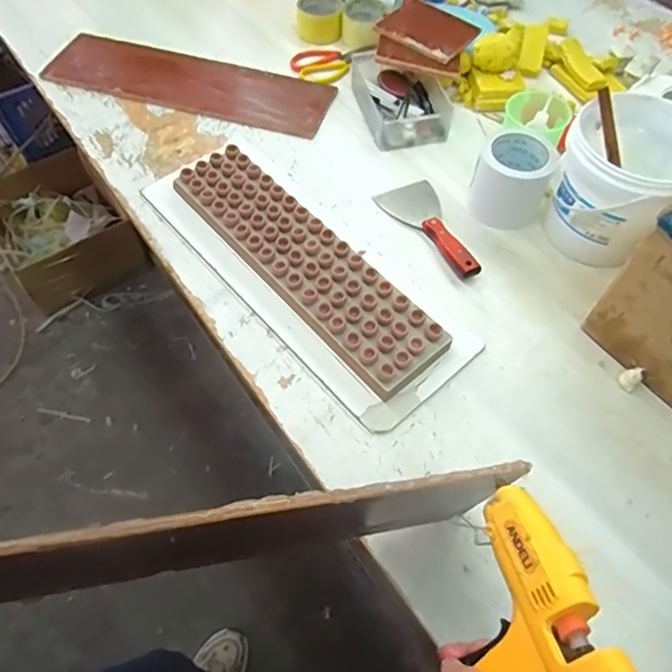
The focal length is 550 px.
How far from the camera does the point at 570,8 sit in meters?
1.196

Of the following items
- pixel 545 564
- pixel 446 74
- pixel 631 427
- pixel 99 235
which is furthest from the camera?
pixel 99 235

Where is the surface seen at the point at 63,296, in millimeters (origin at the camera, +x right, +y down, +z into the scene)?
(-825, -121, 1665)

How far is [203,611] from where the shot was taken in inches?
51.32

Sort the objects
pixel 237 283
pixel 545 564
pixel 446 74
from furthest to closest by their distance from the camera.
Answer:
pixel 446 74 → pixel 237 283 → pixel 545 564

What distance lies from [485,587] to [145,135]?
858mm

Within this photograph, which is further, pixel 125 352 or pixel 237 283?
pixel 125 352

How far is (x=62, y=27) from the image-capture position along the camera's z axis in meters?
1.176

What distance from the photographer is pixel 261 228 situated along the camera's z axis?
785mm

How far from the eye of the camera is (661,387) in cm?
68.2

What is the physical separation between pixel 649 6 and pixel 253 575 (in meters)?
1.599

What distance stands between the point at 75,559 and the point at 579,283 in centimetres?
70.2

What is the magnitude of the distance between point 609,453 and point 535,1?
3.401 feet

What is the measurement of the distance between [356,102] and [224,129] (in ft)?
0.802

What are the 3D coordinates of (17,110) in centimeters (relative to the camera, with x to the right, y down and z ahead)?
(-99.8, -70.6, 172.5)

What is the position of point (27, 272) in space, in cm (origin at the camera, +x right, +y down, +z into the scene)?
(-87.4, -18.0, 156.0)

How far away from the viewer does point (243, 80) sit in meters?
1.013

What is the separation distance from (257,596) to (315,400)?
33.72 inches

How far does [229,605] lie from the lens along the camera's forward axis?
4.319 ft

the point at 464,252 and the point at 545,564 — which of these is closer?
the point at 545,564

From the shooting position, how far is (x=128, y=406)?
1547 millimetres

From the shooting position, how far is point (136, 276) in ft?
5.829

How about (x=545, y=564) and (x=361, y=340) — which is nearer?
(x=545, y=564)
